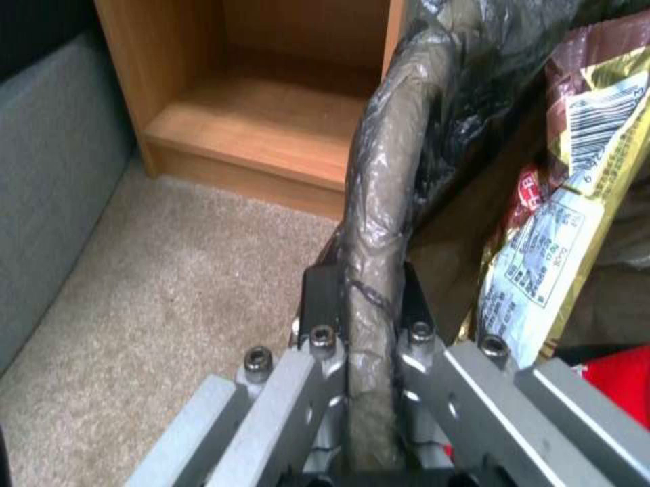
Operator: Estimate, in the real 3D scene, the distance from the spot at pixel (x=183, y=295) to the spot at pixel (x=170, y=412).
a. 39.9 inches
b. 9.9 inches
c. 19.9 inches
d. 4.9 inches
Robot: d
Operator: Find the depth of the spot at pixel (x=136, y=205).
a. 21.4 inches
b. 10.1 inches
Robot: a
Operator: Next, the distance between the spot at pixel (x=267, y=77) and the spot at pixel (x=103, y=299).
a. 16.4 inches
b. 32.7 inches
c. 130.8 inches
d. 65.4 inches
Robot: a
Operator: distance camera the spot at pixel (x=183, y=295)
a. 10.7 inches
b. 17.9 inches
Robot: b
